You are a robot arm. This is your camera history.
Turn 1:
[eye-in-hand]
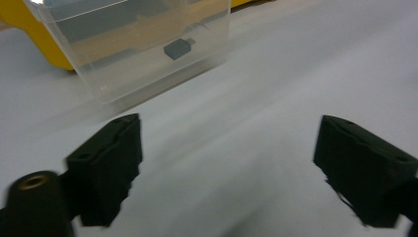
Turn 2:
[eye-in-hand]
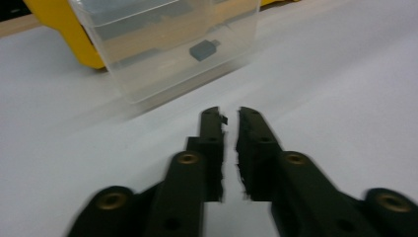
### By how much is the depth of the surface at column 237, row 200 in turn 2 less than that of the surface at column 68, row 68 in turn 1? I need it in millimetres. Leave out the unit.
58

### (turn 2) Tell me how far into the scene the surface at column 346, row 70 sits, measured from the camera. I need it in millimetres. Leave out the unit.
199

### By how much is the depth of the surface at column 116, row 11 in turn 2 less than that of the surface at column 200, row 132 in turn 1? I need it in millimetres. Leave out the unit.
68

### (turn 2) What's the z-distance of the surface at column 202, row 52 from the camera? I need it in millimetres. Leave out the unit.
160

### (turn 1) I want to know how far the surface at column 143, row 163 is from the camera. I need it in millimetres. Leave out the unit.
149

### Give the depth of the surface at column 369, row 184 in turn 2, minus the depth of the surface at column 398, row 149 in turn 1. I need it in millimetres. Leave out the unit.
71

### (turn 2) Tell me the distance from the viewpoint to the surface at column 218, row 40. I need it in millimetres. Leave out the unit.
162

